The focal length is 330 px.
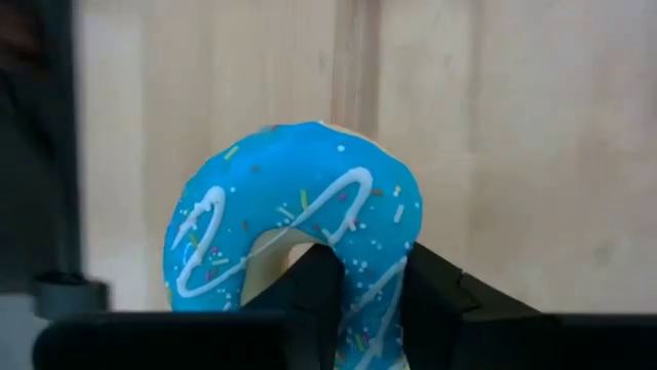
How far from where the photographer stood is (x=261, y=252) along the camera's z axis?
0.090m

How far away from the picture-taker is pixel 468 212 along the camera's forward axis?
0.165 metres

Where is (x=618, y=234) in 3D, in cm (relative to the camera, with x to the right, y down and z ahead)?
(13.4, 2.2, 15.2)

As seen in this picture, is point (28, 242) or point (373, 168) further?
point (28, 242)

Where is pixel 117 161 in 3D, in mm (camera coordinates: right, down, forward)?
(-132, -15, 205)

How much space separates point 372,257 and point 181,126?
0.515 ft

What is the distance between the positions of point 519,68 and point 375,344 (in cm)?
14.1

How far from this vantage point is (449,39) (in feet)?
0.520

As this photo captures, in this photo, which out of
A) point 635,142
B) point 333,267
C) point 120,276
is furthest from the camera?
point 120,276

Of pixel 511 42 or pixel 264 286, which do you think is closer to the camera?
pixel 264 286

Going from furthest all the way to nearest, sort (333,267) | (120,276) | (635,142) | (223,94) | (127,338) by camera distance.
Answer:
1. (120,276)
2. (223,94)
3. (635,142)
4. (333,267)
5. (127,338)

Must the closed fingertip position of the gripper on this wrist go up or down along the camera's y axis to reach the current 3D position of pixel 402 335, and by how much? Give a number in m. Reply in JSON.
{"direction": "down", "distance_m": 0.021}

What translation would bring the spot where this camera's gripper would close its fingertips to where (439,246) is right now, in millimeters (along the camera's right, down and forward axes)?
(46, 12, 60)

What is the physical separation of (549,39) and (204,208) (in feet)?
0.538

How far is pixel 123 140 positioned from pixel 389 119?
0.528ft

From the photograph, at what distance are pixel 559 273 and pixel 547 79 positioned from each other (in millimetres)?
92

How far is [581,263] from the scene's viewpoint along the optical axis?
15.6 cm

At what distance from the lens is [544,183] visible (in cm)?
15.6

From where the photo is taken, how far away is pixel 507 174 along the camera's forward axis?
6.27 inches

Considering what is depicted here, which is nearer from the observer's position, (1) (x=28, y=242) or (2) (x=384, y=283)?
(2) (x=384, y=283)

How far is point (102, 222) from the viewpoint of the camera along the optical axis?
212 millimetres

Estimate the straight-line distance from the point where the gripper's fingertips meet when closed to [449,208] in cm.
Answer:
7.6

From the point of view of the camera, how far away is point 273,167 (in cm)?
8.5

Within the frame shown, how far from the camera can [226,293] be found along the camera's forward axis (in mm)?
91

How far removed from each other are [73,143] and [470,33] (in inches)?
9.52

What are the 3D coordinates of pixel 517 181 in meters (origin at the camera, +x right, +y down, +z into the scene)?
(0.091, -0.003, 0.159)

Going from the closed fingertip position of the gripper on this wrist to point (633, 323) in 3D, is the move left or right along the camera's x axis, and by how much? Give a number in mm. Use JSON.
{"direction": "right", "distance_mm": 21}
